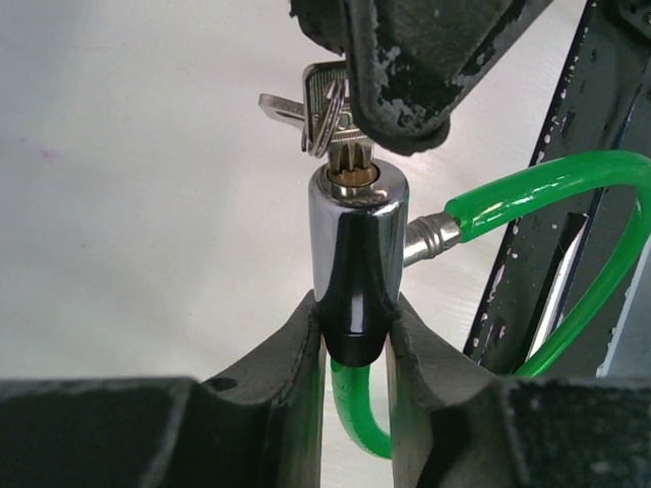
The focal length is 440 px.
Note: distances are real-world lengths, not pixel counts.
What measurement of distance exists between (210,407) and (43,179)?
0.705ft

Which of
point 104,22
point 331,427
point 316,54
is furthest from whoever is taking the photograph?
point 331,427

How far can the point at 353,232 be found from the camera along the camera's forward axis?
0.090m

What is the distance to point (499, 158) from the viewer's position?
0.919 feet

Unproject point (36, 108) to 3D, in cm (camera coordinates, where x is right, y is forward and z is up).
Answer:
(-13.3, 21.2, 6.3)

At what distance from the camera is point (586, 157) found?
133mm

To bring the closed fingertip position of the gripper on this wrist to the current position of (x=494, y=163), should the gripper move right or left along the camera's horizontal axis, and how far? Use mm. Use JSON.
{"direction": "right", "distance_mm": 101}

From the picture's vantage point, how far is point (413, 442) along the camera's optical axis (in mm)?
75

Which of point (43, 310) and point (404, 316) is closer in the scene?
point (404, 316)

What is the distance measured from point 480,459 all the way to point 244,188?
211 mm

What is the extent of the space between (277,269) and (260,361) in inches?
6.38

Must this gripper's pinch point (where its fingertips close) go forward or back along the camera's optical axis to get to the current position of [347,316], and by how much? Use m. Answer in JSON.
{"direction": "back", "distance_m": 0.041}

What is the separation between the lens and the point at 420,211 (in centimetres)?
26.8

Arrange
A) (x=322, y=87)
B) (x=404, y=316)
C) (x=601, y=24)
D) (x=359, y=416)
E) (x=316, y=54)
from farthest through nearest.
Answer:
(x=601, y=24) > (x=316, y=54) > (x=359, y=416) > (x=404, y=316) > (x=322, y=87)

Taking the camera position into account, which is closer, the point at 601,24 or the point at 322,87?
the point at 322,87

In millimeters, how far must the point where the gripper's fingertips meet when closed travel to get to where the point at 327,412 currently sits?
144

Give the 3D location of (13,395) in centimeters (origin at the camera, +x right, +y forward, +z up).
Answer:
(-2.5, 3.6, -1.2)

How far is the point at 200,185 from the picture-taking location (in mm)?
234

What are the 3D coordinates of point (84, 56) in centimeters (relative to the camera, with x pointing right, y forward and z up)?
(-11.3, 21.5, 8.8)

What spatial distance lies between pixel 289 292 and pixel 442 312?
0.336 feet

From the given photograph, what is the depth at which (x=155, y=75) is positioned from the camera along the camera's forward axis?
0.733ft

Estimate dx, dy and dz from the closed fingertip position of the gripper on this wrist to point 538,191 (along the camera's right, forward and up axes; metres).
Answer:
(0.050, -0.028, 0.033)

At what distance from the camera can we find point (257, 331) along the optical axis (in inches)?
9.80

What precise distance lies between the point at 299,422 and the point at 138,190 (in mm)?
180

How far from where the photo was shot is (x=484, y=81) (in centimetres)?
27.2

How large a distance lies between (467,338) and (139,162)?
8.78 inches

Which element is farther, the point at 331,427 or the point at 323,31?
the point at 331,427
